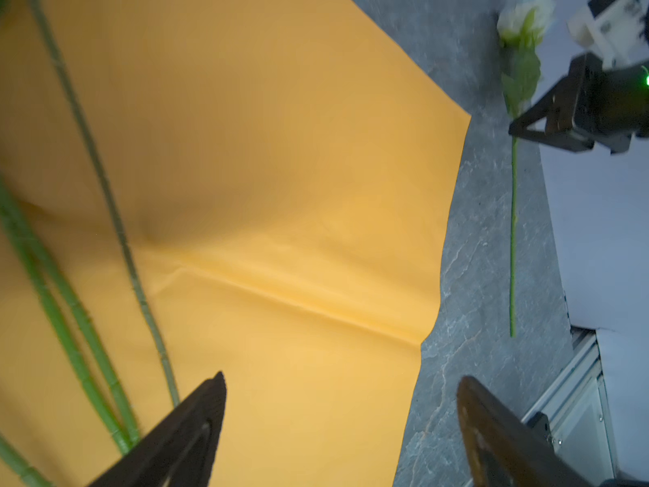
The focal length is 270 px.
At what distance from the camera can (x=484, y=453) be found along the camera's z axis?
79mm

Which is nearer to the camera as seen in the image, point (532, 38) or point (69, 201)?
point (69, 201)

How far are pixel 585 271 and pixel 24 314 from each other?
67.2cm

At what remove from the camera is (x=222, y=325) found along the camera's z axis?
20.3 cm

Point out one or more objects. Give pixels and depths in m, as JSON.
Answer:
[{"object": "white rose", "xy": [524, 19], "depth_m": 0.345}]

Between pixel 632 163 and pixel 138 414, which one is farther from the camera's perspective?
pixel 632 163

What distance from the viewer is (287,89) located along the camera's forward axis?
232 mm

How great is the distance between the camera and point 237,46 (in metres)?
0.214

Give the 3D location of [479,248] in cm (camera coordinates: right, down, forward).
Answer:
(19.8, 0.6, 34.2)

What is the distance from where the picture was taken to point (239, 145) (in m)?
0.213

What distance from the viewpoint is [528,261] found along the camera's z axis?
1.289 feet

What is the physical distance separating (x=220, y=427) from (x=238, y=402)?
0.408 feet

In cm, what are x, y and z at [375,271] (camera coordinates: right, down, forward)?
(5.0, 2.5, 26.6)

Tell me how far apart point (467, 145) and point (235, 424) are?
14.49 inches

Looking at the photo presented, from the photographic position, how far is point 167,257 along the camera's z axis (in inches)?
7.43

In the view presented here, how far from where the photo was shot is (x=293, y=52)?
0.235 meters

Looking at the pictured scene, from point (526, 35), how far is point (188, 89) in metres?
0.430

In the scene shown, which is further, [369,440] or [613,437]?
[613,437]
